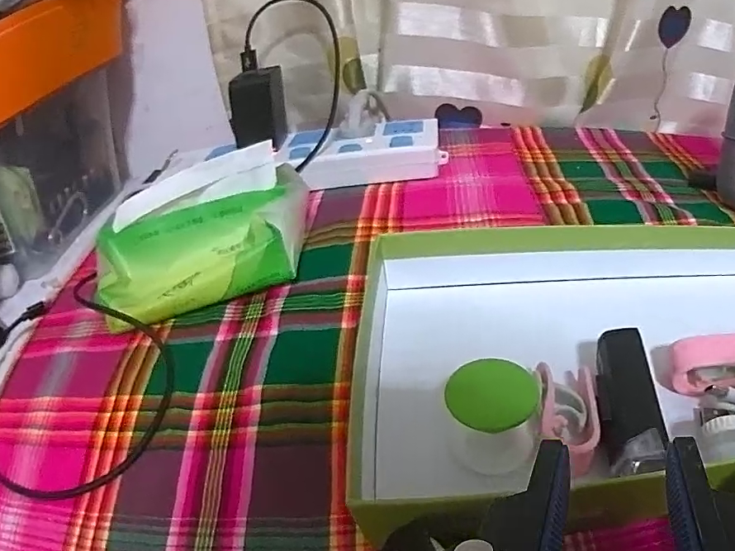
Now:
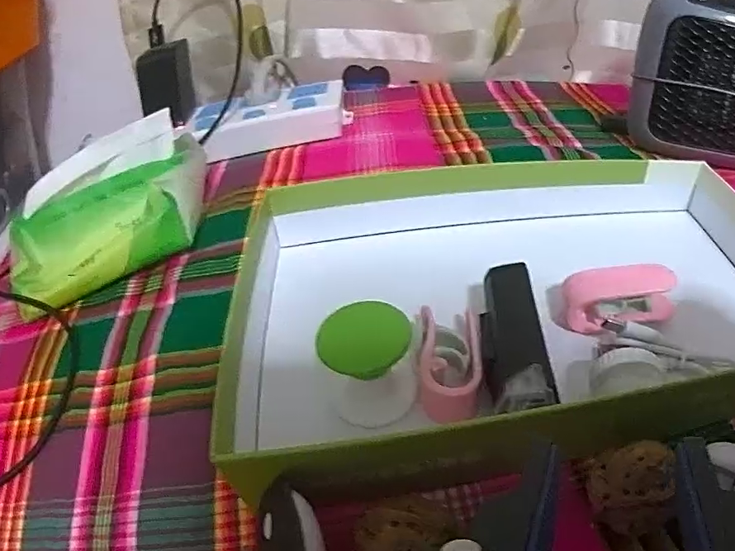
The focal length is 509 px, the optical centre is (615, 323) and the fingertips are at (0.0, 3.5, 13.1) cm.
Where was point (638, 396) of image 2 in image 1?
out of view
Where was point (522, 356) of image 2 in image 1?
[639, 420]
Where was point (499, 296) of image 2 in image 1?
[614, 360]
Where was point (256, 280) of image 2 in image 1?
[372, 324]
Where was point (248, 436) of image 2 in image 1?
[369, 478]
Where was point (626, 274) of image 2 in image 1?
[727, 342]
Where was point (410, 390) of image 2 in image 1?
[528, 443]
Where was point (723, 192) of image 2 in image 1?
out of view
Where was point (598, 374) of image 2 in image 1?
[705, 439]
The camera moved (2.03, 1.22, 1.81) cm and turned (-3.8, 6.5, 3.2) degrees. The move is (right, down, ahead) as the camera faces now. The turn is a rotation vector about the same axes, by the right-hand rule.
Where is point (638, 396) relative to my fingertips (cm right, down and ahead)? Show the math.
In image 1: out of view, so can't triangulate
Depth by eye ~ 15.5 cm
Right of the camera = (x - centre x) * depth / focal length = (638 - 615) * 15.5 / 509 = 0.7 cm
Down from the camera = (y - centre y) * depth / focal length = (396 - 323) * 15.5 / 509 = 2.2 cm
From the fingertips = (right, down, depth) - fingertips = (0.7, 2.2, 15.5) - (0.0, 3.5, 13.1) = (0.7, -1.3, 2.4) cm
Would closing now pinch that exact spot? no
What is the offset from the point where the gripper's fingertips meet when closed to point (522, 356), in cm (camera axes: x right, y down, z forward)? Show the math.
In image 1: (639, 420)
Lens distortion: small
Corrected for the turn = (639, 420) rotated by (3.8, -6.5, -3.2) degrees = (586, 386)
Parallax in x = 586 - 522 = 64 px
Pixels from centre = 586 - 615 = -29 px
Depth = (focal length * move right - pixels from centre * move ahead) / parallax = (509 * 2.03 - (-29) * 1.81) / 64 = (1033.27 - (-52.49)) / 64 = 1085.76 / 64 = 17.0 cm
Right of the camera = (x - centre x) * depth / focal length = (522 - 615) * 17.0 / 509 = -3.1 cm
Down from the camera = (y - centre y) * depth / focal length = (356 - 323) * 17.0 / 509 = 1.1 cm
From the fingertips = (right, down, depth) - fingertips = (-3.1, 1.1, 17.0) - (0.0, 3.5, 13.1) = (-3.1, -2.4, 3.9) cm
Would closing now pinch that exact spot? no
